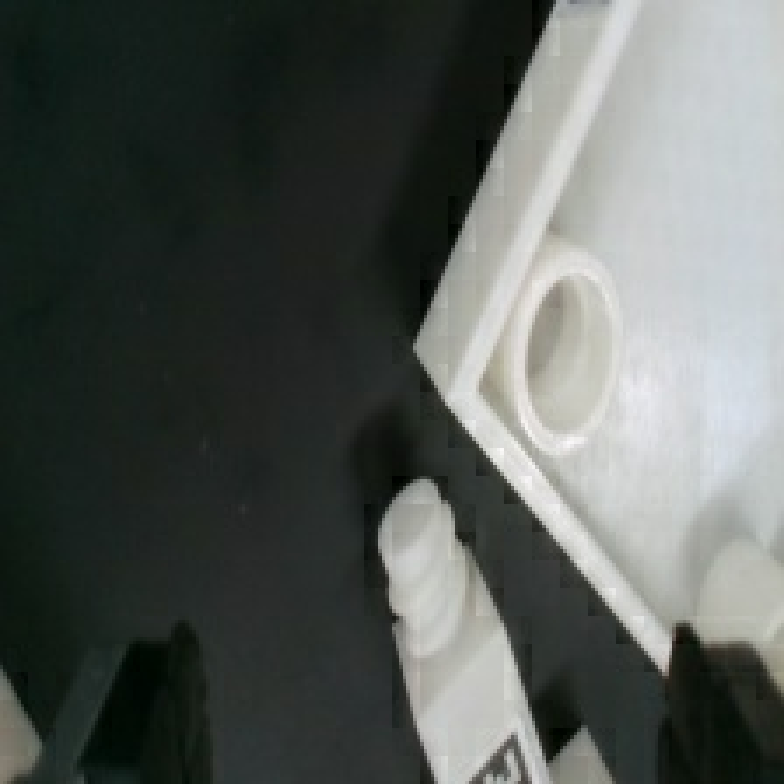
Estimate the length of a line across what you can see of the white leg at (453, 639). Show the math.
Real size: about 3.1 cm
Edge pixels: (400, 656), (501, 625)
Size in pixels = sqrt((501 - 400)^2 + (656 - 625)^2) = 106 px
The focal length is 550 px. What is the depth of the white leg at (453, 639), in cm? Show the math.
Depth = focal length * real size / size in pixels = 550 * 3.1 / 106 = 16.1 cm
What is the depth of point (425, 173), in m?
0.161
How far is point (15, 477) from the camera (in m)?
0.148
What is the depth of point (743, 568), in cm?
20.6
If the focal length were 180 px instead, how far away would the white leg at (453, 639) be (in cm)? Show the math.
Depth = focal length * real size / size in pixels = 180 * 3.1 / 106 = 5.3 cm
